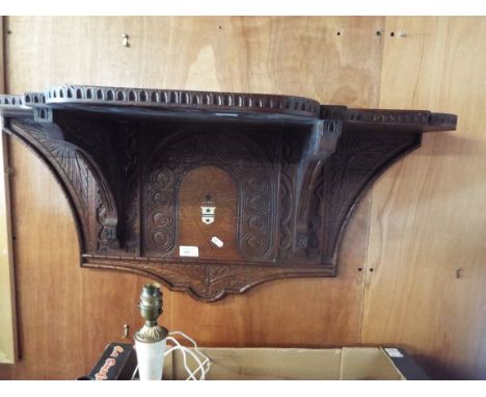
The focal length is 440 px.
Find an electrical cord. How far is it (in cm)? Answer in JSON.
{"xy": [185, 351], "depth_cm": 87.5}
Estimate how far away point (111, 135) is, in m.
0.829
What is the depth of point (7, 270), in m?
0.898
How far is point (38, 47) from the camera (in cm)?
84.9
